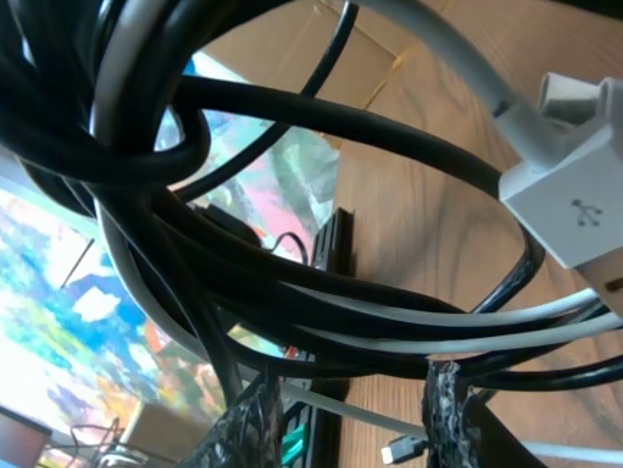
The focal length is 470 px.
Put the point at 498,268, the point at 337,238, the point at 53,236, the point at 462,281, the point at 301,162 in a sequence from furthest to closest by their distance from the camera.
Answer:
the point at 53,236
the point at 301,162
the point at 337,238
the point at 462,281
the point at 498,268

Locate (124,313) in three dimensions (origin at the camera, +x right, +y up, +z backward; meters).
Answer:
(-0.492, -0.210, -1.264)

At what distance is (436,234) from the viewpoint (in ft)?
1.26

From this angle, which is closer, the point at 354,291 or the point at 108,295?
the point at 354,291

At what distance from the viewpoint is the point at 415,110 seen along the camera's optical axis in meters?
0.62

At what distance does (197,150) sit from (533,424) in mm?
205

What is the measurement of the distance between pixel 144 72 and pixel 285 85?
869 mm

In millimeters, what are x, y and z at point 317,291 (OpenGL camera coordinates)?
(1, -13, -103)

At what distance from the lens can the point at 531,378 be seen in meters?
0.12

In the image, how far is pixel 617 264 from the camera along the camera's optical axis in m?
0.06

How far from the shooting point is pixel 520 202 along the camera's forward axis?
0.06 metres

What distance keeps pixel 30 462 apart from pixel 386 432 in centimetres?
139.2

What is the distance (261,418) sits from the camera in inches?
3.40

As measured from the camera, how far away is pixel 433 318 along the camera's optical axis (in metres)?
0.10

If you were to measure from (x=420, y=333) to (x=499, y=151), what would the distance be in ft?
0.98

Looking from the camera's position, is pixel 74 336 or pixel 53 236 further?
pixel 74 336

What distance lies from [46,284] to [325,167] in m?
0.79

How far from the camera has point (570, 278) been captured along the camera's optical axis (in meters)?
0.23

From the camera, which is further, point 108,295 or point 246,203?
point 108,295

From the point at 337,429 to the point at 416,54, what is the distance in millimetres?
647

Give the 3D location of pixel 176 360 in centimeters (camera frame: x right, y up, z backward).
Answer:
(-37.9, -35.8, -133.7)

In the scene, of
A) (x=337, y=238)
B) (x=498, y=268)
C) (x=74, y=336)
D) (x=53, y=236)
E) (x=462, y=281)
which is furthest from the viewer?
(x=74, y=336)

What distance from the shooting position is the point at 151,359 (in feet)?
4.40
